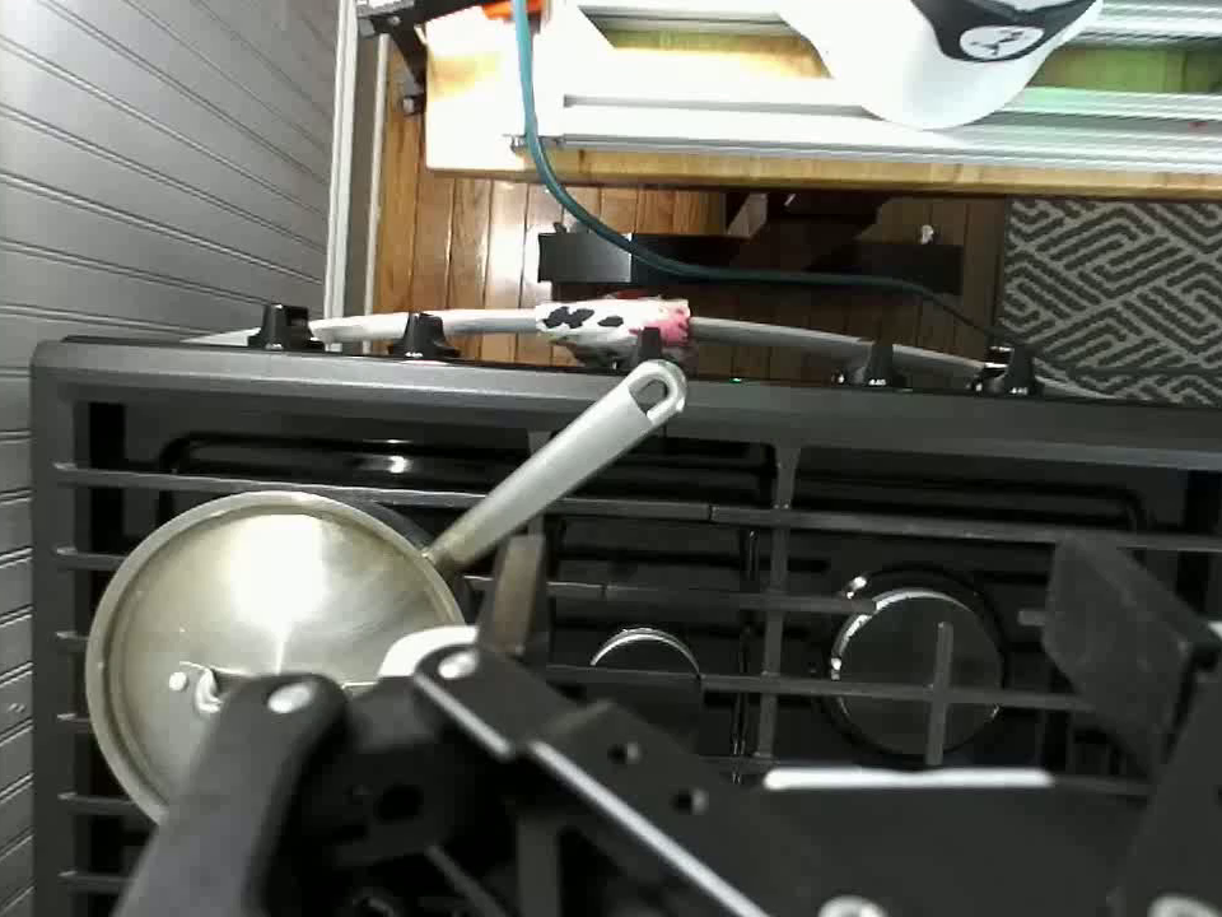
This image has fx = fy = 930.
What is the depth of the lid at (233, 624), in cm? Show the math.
True span ~ 18.1 cm
Edge pixels: (91, 716), (391, 524)
Apparent span = sqrt((391 - 91)**2 + (716 - 524)**2) = 356 px
Depth = focal length * true span / apparent span = 930 * 18.1 / 356 = 47.3 cm
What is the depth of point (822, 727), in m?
0.60
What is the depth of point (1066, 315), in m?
1.52
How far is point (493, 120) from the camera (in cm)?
59.4
